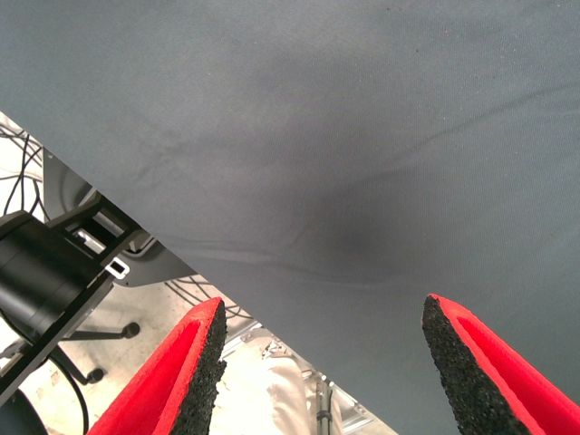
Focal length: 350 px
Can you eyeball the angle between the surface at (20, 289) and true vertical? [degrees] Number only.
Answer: 56
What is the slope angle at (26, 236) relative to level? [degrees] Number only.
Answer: 84
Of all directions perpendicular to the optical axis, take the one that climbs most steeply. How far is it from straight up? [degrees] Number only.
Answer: 65
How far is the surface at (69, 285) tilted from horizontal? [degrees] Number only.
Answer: 61
